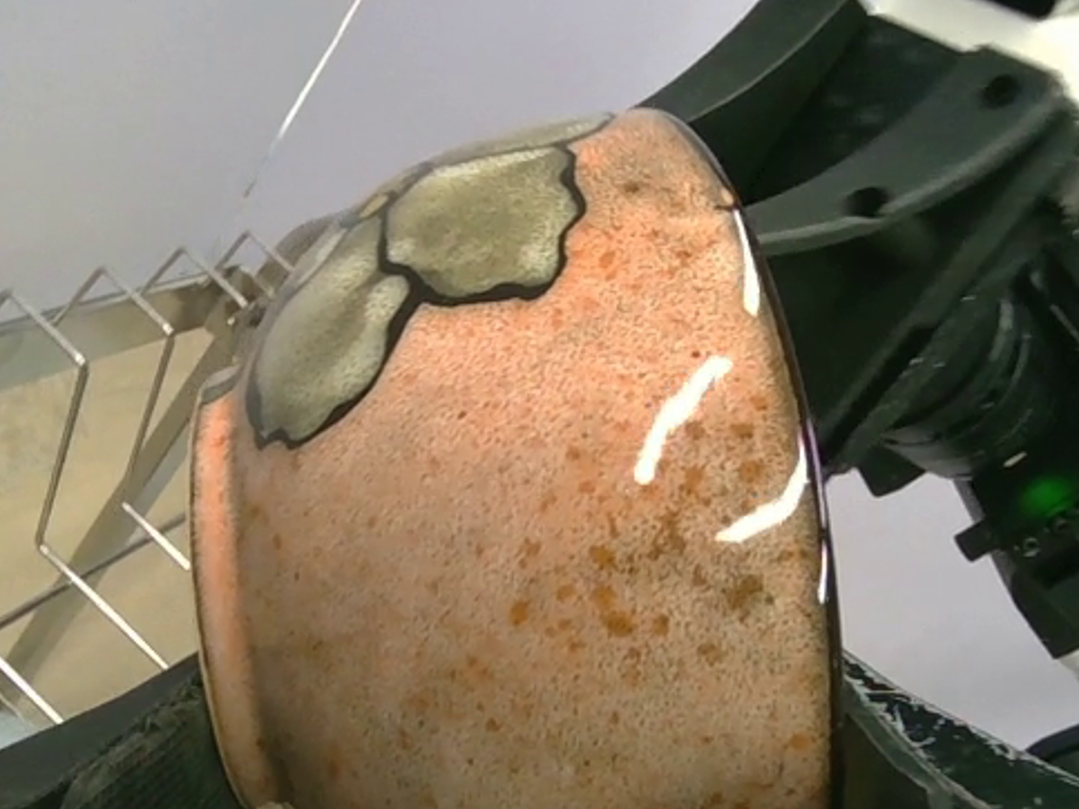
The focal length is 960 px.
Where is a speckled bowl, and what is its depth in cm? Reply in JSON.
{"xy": [519, 629], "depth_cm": 9.2}
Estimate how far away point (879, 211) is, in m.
0.17
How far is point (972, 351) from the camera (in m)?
0.23
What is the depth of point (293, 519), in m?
0.10
